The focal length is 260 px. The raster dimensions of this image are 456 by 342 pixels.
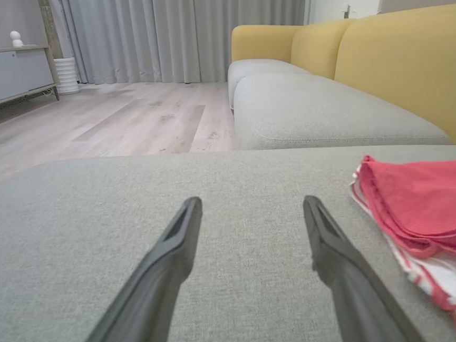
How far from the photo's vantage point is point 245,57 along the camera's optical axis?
265.8 cm

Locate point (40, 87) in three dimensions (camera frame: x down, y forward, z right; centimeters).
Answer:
(-74.7, 244.5, -167.9)

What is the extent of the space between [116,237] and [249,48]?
8.924ft

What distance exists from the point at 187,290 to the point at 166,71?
147.43 inches

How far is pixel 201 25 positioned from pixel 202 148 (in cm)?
253.5

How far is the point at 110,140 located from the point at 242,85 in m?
0.861

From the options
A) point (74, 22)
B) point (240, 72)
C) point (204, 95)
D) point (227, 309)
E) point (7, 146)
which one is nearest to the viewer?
point (227, 309)

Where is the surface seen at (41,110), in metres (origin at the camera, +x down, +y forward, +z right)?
(-0.519, 2.334, -1.596)

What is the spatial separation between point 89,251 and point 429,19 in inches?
43.82

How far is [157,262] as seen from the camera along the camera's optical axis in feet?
0.231

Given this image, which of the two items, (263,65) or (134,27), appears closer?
(263,65)

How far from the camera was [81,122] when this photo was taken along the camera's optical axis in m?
1.947

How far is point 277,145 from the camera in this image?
0.616 metres

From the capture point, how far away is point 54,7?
3167 millimetres

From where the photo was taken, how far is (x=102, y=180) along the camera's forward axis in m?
0.362

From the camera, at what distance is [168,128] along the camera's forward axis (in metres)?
1.782

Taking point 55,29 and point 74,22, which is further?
point 74,22

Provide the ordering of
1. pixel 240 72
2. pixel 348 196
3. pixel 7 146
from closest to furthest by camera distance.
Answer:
pixel 348 196 < pixel 7 146 < pixel 240 72

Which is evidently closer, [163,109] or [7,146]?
[7,146]

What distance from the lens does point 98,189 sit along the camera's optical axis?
0.336 metres

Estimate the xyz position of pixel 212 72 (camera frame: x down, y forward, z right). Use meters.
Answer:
(-1.334, 3.561, -0.200)

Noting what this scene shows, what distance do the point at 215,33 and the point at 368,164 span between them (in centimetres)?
358.1

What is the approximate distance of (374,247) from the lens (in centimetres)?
21.3
